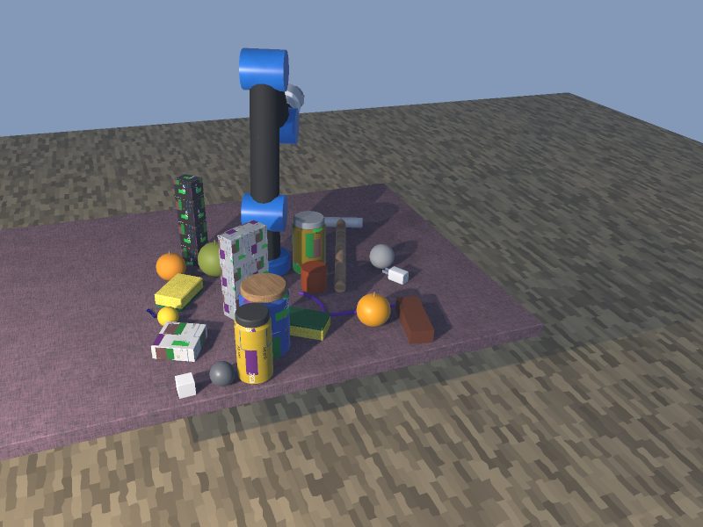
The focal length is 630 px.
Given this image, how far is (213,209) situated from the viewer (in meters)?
1.698

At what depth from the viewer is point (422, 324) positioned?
1200mm

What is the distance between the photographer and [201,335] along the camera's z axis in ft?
3.792

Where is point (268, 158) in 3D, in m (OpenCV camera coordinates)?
(-0.172, -0.217, 1.298)

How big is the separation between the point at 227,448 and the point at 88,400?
1.223m

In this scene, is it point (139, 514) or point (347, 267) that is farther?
point (139, 514)

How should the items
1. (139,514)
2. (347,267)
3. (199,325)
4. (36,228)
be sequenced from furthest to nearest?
(139,514) → (36,228) → (347,267) → (199,325)

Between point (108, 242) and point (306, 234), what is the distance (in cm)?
51.7

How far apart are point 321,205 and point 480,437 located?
109.3cm

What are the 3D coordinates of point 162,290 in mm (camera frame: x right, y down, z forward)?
(-385, 54, 1275)

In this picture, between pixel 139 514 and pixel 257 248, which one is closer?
pixel 257 248

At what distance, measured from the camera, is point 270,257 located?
1385 millimetres

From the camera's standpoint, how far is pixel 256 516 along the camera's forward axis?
194.1 centimetres

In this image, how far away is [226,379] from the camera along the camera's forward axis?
105.0 centimetres

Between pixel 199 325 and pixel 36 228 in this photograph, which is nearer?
pixel 199 325

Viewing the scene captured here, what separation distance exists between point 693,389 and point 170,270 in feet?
7.189

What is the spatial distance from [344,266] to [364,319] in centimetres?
22.1

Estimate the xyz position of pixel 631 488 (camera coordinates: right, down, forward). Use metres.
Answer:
(0.928, 0.747, 2.079)

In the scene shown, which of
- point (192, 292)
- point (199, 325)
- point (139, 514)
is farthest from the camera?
point (139, 514)

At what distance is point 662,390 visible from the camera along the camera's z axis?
8.276 feet

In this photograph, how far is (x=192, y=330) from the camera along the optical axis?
1.162 meters

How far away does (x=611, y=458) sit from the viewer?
219.2 centimetres

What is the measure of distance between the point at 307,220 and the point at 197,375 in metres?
0.420
